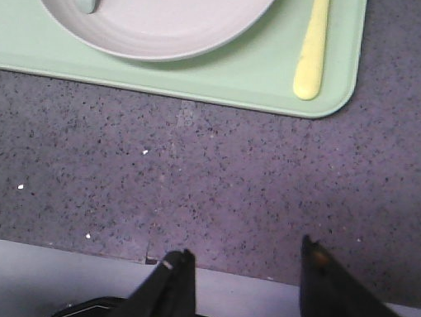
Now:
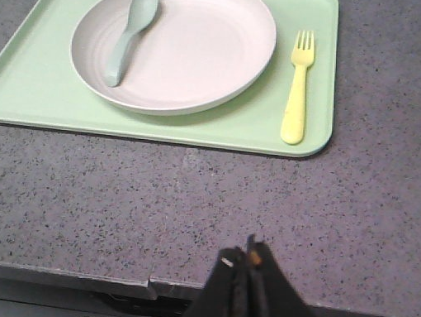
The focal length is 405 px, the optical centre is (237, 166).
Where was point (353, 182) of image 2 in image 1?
[373, 149]
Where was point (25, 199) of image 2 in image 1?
[4, 161]
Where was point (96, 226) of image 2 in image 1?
[86, 196]
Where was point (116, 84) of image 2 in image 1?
[93, 10]
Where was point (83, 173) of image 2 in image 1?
[65, 130]
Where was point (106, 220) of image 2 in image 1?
[96, 189]
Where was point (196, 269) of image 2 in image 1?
[196, 248]
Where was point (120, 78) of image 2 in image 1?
[97, 0]
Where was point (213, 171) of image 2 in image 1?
[212, 132]
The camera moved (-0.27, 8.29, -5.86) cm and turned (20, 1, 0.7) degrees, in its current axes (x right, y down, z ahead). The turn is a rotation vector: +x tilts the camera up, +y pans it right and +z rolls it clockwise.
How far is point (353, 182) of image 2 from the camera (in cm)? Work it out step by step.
Match in image 1: (373, 149)
Lens distortion: small
Corrected for the turn = (373, 149) rotated by (-20, -1, -0.7) degrees = (372, 292)
Shift in y = 292 - 182 = 110 px
Pixels from centre = 292 - 166 = 126 px
Depth = (focal length · move down - pixels from centre · move ahead) / shift = (405 · 8.29 - 126 · (-5.86)) / 110 = (3357.45 - (-738.36)) / 110 = 4095.81 / 110 = 37.2 cm
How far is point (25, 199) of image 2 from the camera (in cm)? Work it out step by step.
Match in image 1: (4, 161)
Lens distortion: small
Corrected for the turn = (4, 161) rotated by (-20, -1, -0.7) degrees = (-19, 312)
Shift in y = 312 - 199 = 113 px
Pixels from centre = 312 - 166 = 146 px
Depth = (focal length · move down - pixels from centre · move ahead) / shift = (405 · 8.29 - 146 · (-5.86)) / 113 = (3357.45 - (-855.56)) / 113 = 4213.01 / 113 = 37.3 cm
